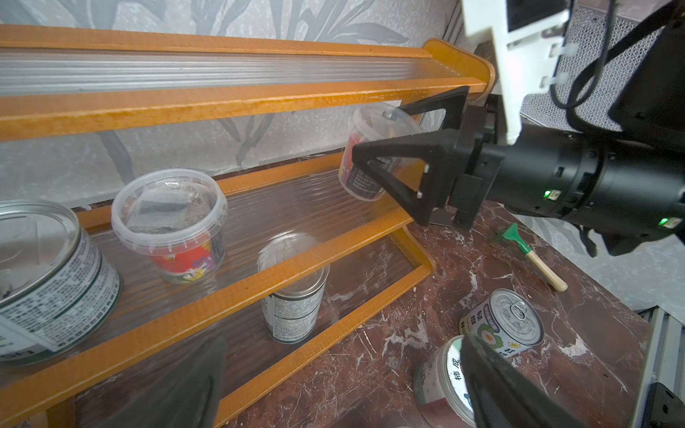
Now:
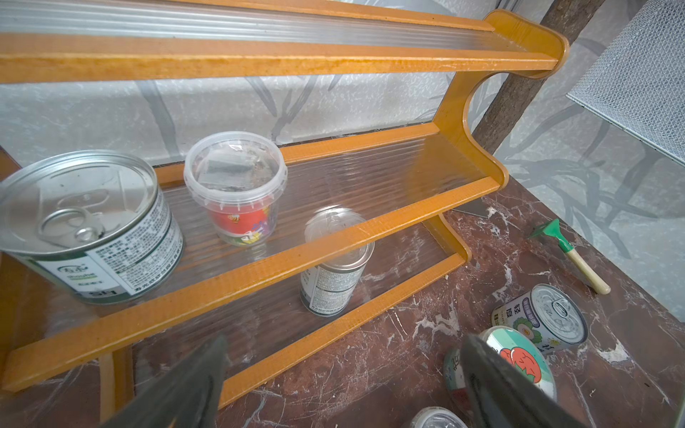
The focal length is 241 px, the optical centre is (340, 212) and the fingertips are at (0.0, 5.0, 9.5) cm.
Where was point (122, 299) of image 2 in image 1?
[45, 356]
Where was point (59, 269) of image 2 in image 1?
out of view
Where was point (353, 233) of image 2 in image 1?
[305, 258]
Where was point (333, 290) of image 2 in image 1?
[292, 317]
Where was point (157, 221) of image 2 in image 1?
[80, 270]
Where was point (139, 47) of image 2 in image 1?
[30, 106]
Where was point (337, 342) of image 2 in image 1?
[304, 370]
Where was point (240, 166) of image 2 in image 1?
[175, 204]
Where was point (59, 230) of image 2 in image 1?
out of view
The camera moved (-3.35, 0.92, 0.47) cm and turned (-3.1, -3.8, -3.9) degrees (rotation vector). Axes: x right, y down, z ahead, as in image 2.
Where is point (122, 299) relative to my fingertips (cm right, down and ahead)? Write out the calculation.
In image 1: (45, 356)
Lens distortion: small
Corrected for the turn = (45, 356) rotated by (3.1, 3.8, 3.9) degrees = (81, 312)
Disparity in x = 81 − 122 = -41 px
Pixels from centre = 81 − 340 = -259 px
Depth = (focal length × move right − pixels from centre × move ahead) / disparity = (241 × (-3.35) − (-259) × 0.47) / (-41) = (-807.35 − (-121.73)) / (-41) = -685.62 / (-41) = 16.7 cm
Right of the camera ≈ -15.2 cm
Down from the camera ≈ 5.6 cm
Offset = (right, down, depth) − fingertips = (-15.2, 5.6, 16.7) − (0.0, 5.0, 9.5) = (-15.2, 0.6, 7.2) cm
If I closed now, would that point be between the fingertips? no
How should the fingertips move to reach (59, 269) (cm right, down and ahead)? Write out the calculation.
In image 1: out of view, so can't triangulate
Depth by eye ≈ 12.7 cm
Right of the camera ≈ -14.9 cm
Down from the camera ≈ 2.8 cm
Offset = (right, down, depth) − fingertips = (-14.9, 2.8, 12.7) − (0.0, 5.0, 9.5) = (-14.9, -2.2, 3.2) cm
If I closed now, would that point be between the fingertips? no
